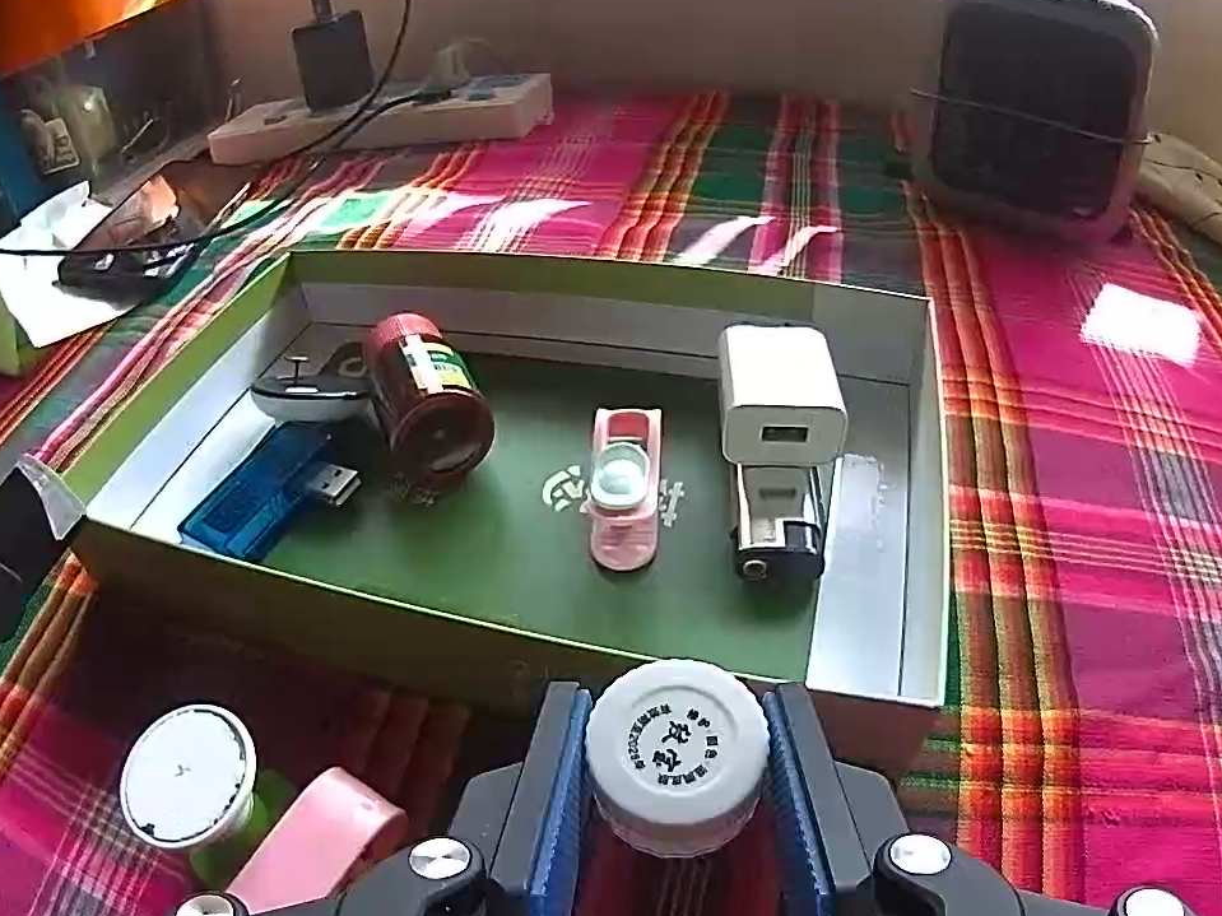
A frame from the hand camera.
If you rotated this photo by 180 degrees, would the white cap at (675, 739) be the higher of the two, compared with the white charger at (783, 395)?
Yes.
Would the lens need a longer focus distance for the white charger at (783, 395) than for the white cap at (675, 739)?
Yes.
